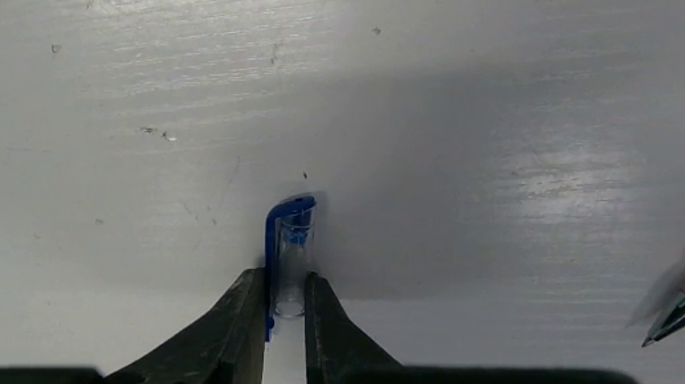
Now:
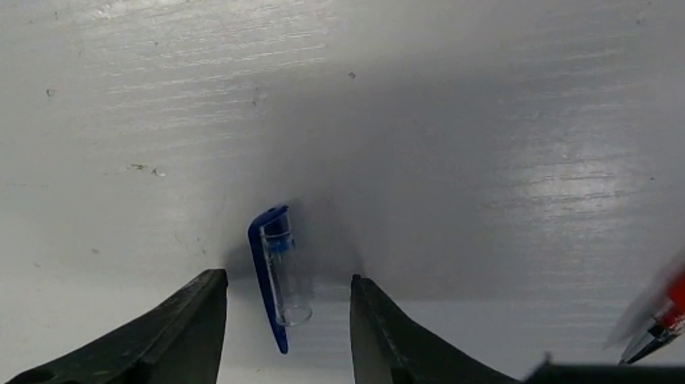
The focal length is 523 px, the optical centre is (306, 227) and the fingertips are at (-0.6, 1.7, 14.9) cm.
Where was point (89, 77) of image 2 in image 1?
[97, 32]
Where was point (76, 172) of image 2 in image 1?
[81, 135]
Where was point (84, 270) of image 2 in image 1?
[88, 242]
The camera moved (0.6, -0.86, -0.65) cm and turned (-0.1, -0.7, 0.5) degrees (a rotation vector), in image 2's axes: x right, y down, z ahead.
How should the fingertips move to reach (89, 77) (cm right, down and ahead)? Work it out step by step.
Same point in image 1: (97, 32)
Lens distortion: small
Without the rotation = (97, 32) rotated by (0.1, 0.7, -0.5) degrees = (103, 34)
Parallax in y = 34 - 77 = -43 px
Pixels from centre = 34 - 227 = -193 px
Depth = (focal length × move down - pixels from centre × move ahead) / parallax = (523 × (-0.86) - (-193) × (-0.65)) / (-43) = (-449.78 - 125.45) / (-43) = -575.23 / (-43) = 13.4 cm
Right of the camera = (x - centre x) × depth / focal length = (89 - 306) × 13.4 / 523 = -5.6 cm
Down from the camera = (y - centre y) × depth / focal length = (77 - 227) × 13.4 / 523 = -3.8 cm
From the fingertips = (right, down, depth) - fingertips = (-5.6, -3.8, 13.4) - (-0.6, 1.7, 14.9) = (-5.0, -5.5, -1.5) cm
Is that point where the fingertips would close? no
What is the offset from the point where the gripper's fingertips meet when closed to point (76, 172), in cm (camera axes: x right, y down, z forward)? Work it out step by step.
Same point in image 1: (81, 135)
Lens distortion: small
Without the rotation = (81, 135) rotated by (0.1, 0.7, -0.5) degrees = (88, 136)
Parallax in y = 136 - 172 = -36 px
Pixels from centre = 136 - 227 = -91 px
Depth = (focal length × move down - pixels from centre × move ahead) / parallax = (523 × (-0.86) - (-91) × (-0.65)) / (-36) = (-449.78 - 59.15) / (-36) = -508.93 / (-36) = 14.1 cm
Right of the camera = (x - centre x) × depth / focal length = (76 - 306) × 14.1 / 523 = -6.2 cm
Down from the camera = (y - centre y) × depth / focal length = (172 - 227) × 14.1 / 523 = -1.5 cm
From the fingertips = (right, down, depth) - fingertips = (-6.2, -1.5, 14.1) - (-0.6, 1.7, 14.9) = (-5.6, -3.2, -0.8) cm
Is that point where the fingertips would close? no
